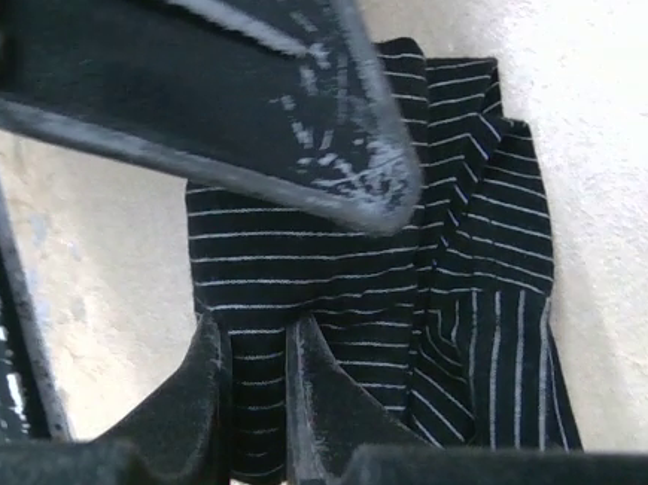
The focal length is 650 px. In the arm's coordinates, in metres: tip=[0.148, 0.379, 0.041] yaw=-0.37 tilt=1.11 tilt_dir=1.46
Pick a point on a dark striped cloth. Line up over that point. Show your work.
Dark striped cloth: at (426, 298)
Where the gripper would land: (318, 331)
Error right in the picture: about 0.034 m
Error up in the picture: about 0.007 m
Picture right, in the arm's axes = (cos(yaw), sin(yaw)) = (cos(-0.37), sin(-0.37)) = (0.932, -0.362)
Picture up, in the arm's axes = (-sin(yaw), cos(yaw)) = (0.362, 0.932)
Move = error right * picture right + error up * picture up = 0.034 * (0.932, -0.362) + 0.007 * (0.362, 0.932) = (0.034, -0.006) m
New position = tip + move = (0.148, 0.379) + (0.034, -0.006) = (0.182, 0.373) m
Distance to move = sqrt(0.034^2 + (-0.006)^2) = 0.035 m
Already lined up (within 0.02 m)? 0.035 >= 0.02, so no
